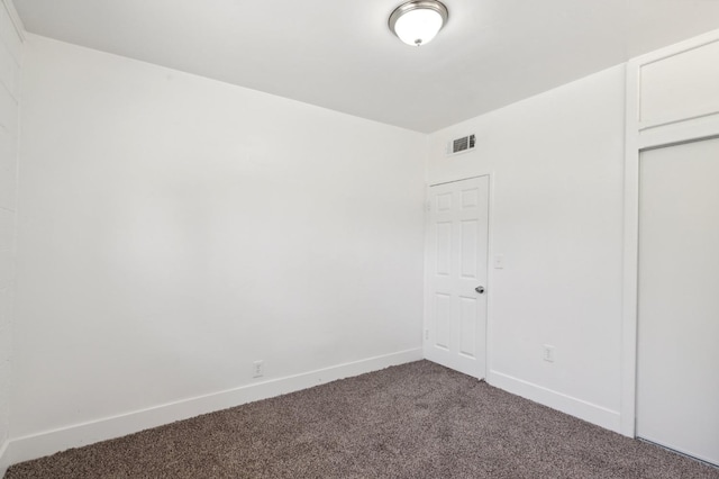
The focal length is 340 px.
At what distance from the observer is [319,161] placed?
3.33 meters

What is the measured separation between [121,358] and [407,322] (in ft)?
8.84

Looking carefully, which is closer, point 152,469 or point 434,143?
point 152,469

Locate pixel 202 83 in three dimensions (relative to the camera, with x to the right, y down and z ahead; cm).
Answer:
(-125, -124, 274)

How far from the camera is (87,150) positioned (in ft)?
7.68

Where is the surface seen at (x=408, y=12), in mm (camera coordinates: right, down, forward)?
(270, -1249, 1896)

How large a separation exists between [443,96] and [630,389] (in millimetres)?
2674

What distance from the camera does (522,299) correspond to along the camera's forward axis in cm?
308

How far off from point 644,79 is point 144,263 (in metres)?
3.79

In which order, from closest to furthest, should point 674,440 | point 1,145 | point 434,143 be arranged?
point 1,145 → point 674,440 → point 434,143

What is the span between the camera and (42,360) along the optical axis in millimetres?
2197

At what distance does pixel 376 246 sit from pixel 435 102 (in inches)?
60.5

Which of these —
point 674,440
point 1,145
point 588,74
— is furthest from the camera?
point 588,74

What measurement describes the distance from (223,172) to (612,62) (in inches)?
120

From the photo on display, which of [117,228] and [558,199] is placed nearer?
[117,228]

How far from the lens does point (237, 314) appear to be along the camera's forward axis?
2.88 meters

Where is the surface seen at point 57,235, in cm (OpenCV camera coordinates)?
(-197, -3, 225)

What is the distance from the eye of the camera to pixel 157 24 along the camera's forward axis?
82.7 inches

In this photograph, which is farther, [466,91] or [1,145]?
[466,91]

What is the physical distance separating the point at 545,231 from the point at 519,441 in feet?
5.39

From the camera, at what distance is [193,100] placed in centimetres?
271

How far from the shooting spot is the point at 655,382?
2.34m

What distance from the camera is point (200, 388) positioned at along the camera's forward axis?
2.71 meters
